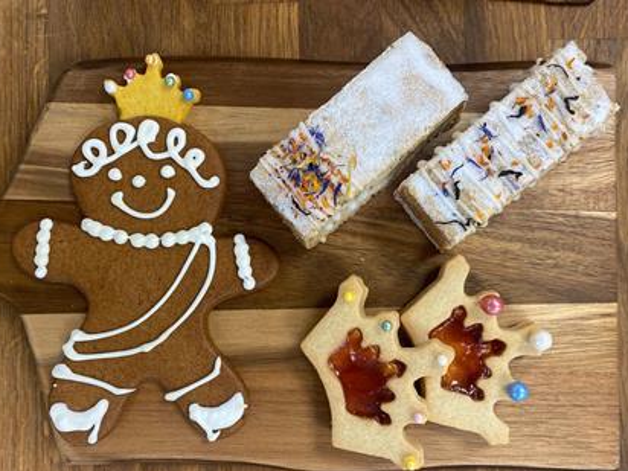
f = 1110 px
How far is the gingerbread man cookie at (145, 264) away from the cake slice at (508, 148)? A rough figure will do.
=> 19 centimetres
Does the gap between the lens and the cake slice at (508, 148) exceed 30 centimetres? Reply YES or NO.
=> YES
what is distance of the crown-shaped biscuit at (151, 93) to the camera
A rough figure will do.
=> 57 centimetres
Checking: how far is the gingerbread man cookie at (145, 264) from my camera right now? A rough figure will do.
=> 56 centimetres
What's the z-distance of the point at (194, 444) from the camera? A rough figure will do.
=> 56 centimetres
